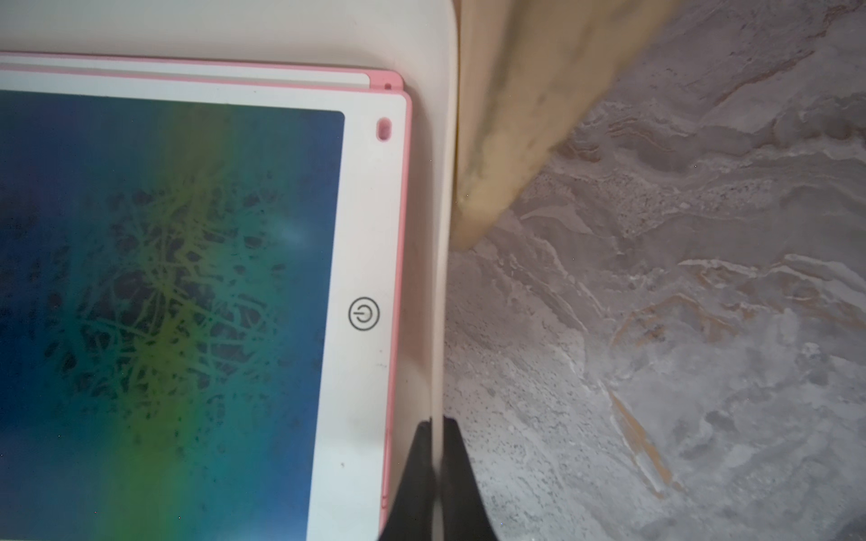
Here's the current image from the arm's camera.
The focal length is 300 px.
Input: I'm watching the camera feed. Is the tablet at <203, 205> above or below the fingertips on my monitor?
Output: The tablet at <203, 205> appears above the fingertips in the shot.
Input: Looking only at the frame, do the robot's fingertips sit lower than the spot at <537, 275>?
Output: Yes.
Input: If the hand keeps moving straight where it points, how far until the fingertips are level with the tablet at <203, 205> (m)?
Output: That'd be 0.053 meters.
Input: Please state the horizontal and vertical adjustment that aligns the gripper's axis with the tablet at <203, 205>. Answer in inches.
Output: Go 3.6 inches to the left and 2.1 inches up.
